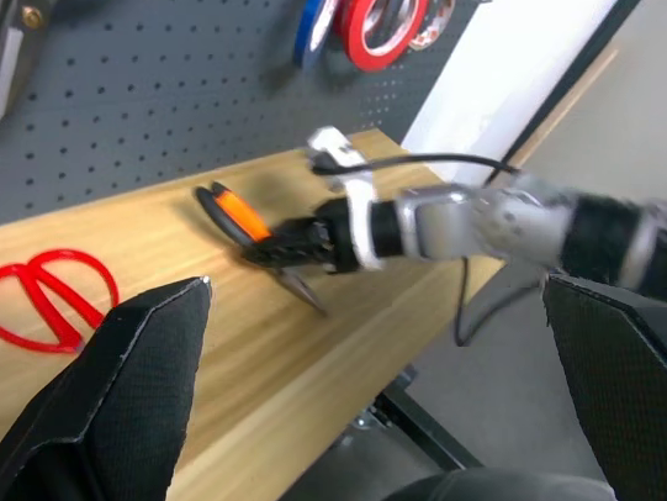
Q1. What is the distance between the camera and point (88, 78)? Round it.
A1. 13 inches

Q2. point (255, 227) vs point (42, 358), which is further away
A2. Point (255, 227)

Q3. does point (287, 472) sit further than 24 inches away from the lens
A3. No

Q4. Please tell me the depth of point (74, 200) as seen from the camera. Round it.
A4. 16 inches

Q5. camera to point (33, 104) distance pls
Round it.
A5. 13 inches

Q6. Let me check the distance from point (74, 200) to point (33, 104). Round it.
A6. 4 inches

